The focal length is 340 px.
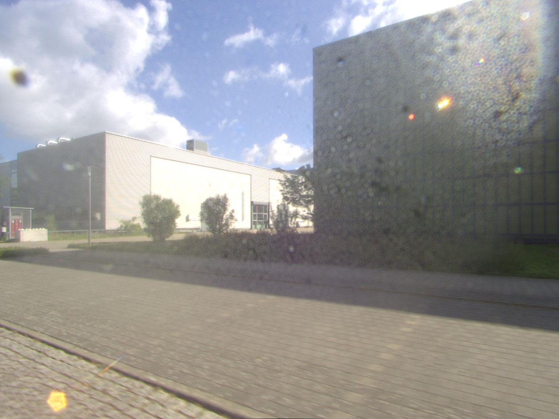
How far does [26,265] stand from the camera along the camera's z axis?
11277mm

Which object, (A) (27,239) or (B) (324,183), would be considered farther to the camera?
(A) (27,239)

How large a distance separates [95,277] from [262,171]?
134 ft

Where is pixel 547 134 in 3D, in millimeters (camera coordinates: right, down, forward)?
(10420, -2792, 13409)

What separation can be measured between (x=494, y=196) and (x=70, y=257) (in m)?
17.1

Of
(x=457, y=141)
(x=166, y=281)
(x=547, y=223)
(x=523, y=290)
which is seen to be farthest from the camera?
(x=457, y=141)

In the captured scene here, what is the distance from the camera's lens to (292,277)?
814 cm

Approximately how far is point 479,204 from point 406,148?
395cm

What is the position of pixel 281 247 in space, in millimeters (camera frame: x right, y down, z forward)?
(65, 1225, 11396)

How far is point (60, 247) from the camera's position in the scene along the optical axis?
1842 centimetres

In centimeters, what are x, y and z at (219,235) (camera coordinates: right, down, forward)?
(-282, 119, 1602)

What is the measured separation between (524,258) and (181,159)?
3334cm

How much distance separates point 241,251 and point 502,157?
11264 mm

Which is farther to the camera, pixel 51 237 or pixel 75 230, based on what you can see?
pixel 75 230

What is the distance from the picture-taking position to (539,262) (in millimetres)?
9107

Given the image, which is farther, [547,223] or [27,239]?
[27,239]

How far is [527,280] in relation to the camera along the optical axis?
7543 mm

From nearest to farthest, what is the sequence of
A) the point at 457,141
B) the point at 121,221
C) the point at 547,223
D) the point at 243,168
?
the point at 547,223, the point at 457,141, the point at 121,221, the point at 243,168

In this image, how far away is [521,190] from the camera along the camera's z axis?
13755 mm

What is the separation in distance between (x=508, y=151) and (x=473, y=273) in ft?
27.0

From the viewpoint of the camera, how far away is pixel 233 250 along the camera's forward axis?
1244 cm

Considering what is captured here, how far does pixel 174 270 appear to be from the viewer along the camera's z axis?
9.78 m

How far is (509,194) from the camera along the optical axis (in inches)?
550
